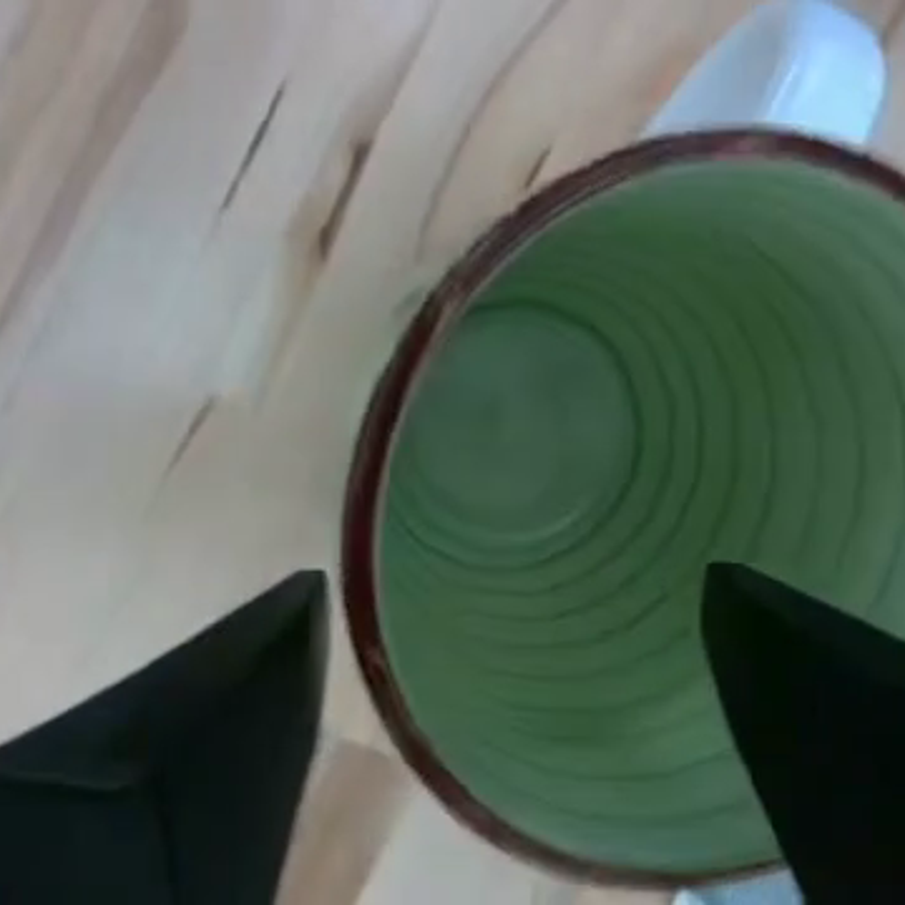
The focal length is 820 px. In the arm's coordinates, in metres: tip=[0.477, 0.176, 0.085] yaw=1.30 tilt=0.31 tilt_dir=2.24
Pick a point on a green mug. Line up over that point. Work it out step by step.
Green mug: at (644, 443)
Where the gripper would land: (426, 515)
Error right in the picture ≈ 0.046 m
Error up in the picture ≈ 0.016 m
Picture right, in the arm's axes = (cos(yaw), sin(yaw)) = (cos(1.30), sin(1.30)) = (0.267, 0.964)
Picture up, in the arm's axes = (-sin(yaw), cos(yaw)) = (-0.964, 0.267)
Move = error right * picture right + error up * picture up = 0.046 * (0.267, 0.964) + 0.016 * (-0.964, 0.267) = (-0.003, 0.049) m
Goal = tip + move = (0.477, 0.176) + (-0.003, 0.049) = (0.474, 0.225) m
Distance to move = sqrt((-0.003)^2 + 0.049^2) = 0.049 m
Lined up already (within 0.02 m)? 0.049 >= 0.02, so no
